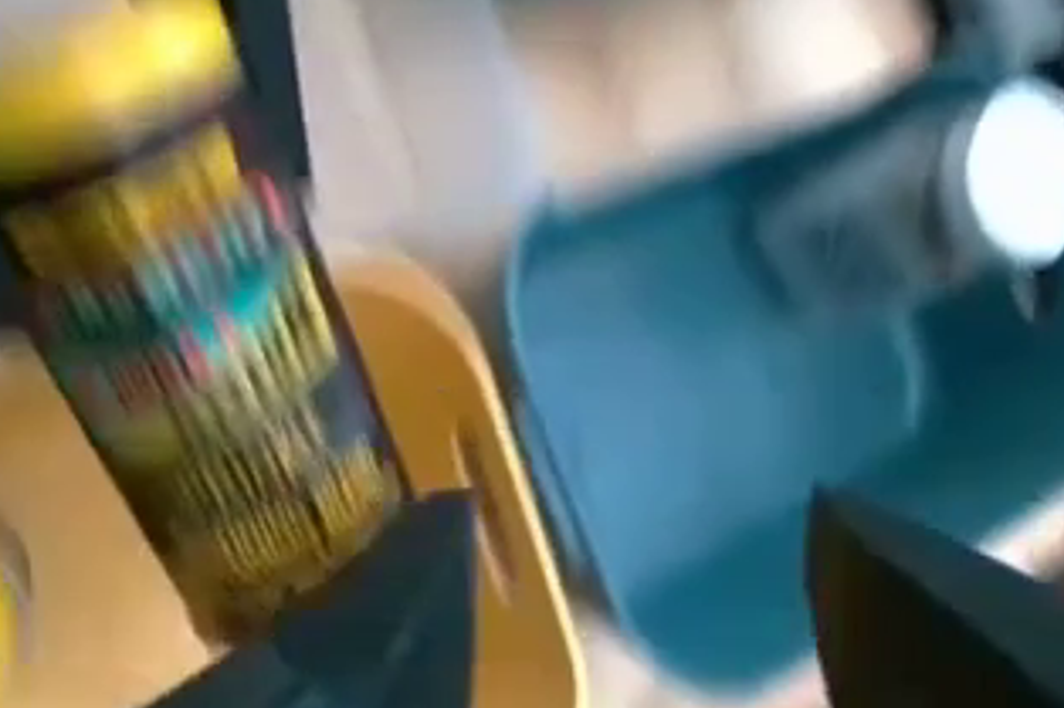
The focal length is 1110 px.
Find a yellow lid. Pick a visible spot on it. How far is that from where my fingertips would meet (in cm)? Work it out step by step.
Where the fingertips would meet: at (647, 538), depth ≈ 10.9 cm
Yellow lid: at (28, 110), depth ≈ 15.1 cm
Forward = object depth - fingertip depth = 15.1 - 10.9 = 4.2 cm
Right of the fingertips ≈ -8.0 cm
Down from the fingertips ≈ -5.1 cm
Straight-line distance = √(forward² + right² + down²) = √(4.2² + (-8.0)² + (-5.1)²) = 10.4 cm
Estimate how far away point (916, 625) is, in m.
0.087
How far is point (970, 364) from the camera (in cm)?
41.0
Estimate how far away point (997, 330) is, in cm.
39.5
